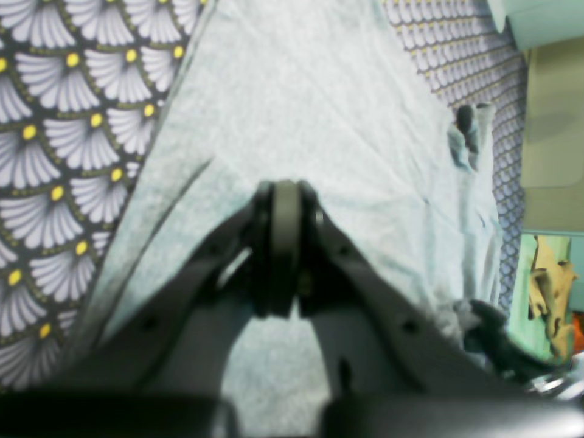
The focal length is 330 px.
Nearer to camera: point (57, 175), or the T-shirt located at (306, 90)? Point (57, 175)
Estimate how far the T-shirt located at (306, 90) lies from point (446, 246) in the physical scene. In cm, please. A rough figure will do. 32 cm
In terms of distance from the camera, does point (46, 336) exceed point (463, 171)? No
Which object, point (369, 73) or point (322, 174), has more distance to the camera? Point (369, 73)
Work out how far point (496, 19) is from the camera's viewpoint. In cm, please. A rough figure will do. 62 cm
Depth estimate for point (446, 246), please. In cm, please. A rough figure will do. 47 cm
